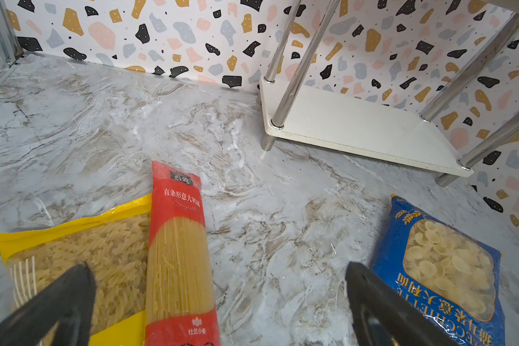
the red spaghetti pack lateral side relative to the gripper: left
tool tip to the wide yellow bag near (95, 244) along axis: 14.7 cm
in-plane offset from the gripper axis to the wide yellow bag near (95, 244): left 15.3 cm, down 13.9 cm
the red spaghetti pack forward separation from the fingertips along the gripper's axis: 14.2 cm
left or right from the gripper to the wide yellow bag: left
